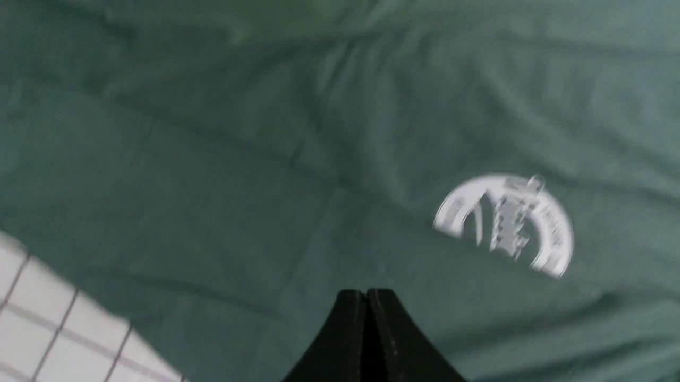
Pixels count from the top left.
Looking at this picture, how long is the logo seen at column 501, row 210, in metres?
0.077
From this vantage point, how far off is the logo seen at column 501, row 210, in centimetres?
30.6
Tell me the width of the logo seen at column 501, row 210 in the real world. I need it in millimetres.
50
